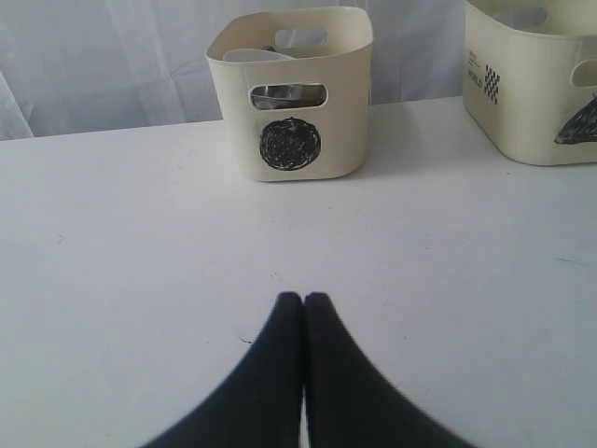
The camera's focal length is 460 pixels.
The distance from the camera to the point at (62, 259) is 444 millimeters.
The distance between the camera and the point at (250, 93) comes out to 465 millimeters.
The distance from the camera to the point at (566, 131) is 465 millimeters.
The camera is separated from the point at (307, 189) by 514 millimeters.
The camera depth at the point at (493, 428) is 263 millimeters.
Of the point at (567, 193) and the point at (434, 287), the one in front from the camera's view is the point at (434, 287).
